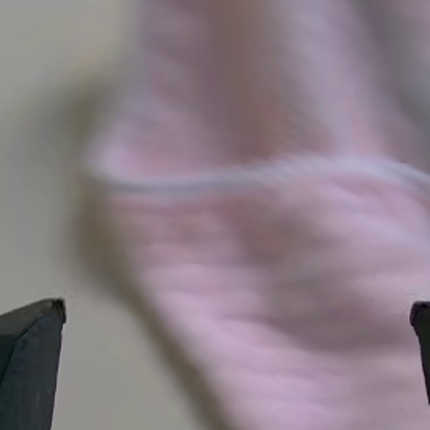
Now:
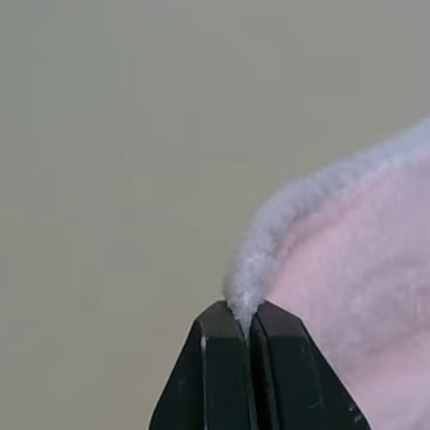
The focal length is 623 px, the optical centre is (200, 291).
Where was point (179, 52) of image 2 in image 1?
out of view
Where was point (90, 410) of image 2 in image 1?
out of view
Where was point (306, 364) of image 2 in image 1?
on the gripper
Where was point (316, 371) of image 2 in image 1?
on the gripper
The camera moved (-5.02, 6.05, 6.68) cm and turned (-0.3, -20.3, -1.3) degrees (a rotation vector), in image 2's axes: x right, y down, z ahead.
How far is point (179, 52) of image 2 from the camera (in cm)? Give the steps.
In image 1: out of view, so can't triangulate
Depth by eye ~ 31.9 cm
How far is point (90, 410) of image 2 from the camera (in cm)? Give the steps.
In image 1: out of view, so can't triangulate
Depth by eye ~ 21.6 cm
